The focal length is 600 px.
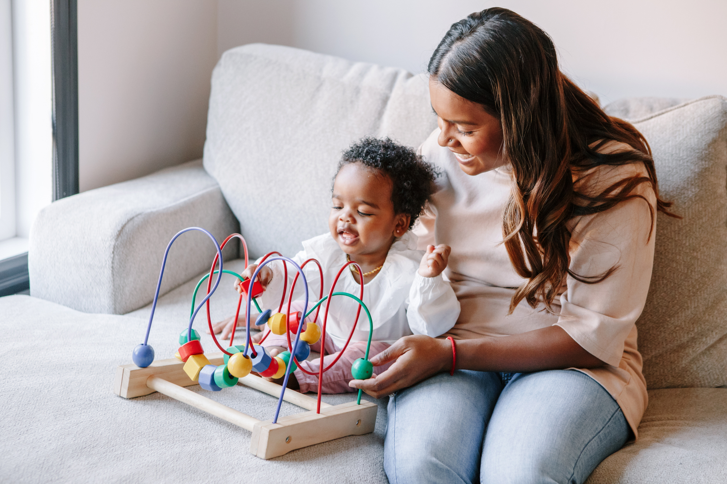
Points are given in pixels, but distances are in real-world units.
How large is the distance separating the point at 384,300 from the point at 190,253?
61cm

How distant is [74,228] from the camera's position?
135 centimetres

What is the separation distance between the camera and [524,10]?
5.29ft

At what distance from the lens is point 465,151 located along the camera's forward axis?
103 centimetres

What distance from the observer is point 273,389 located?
3.52 feet

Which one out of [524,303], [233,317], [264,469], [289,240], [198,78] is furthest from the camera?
[198,78]

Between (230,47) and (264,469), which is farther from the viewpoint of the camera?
(230,47)

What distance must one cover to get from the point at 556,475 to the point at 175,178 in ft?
4.08

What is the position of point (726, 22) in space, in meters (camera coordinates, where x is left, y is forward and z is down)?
(-0.87, 1.44, -0.53)

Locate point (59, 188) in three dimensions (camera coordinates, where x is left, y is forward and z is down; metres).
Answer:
(0.79, 1.55, -0.14)

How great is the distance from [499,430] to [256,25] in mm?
1547

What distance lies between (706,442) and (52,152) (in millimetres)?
1565

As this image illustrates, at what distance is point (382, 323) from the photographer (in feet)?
3.88

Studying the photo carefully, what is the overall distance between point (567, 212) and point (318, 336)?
47cm

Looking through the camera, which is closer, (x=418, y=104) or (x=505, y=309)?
(x=505, y=309)

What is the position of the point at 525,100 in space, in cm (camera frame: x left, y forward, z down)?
(-26, 94, -22)

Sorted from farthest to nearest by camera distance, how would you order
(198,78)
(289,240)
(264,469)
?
(198,78)
(289,240)
(264,469)

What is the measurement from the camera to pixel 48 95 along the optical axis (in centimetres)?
151

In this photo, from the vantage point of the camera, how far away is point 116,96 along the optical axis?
1.65 m

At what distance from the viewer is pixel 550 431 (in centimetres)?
88

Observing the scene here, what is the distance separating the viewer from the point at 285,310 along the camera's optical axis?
1.26 metres

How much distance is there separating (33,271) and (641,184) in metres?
1.32

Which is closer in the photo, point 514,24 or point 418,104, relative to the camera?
point 514,24
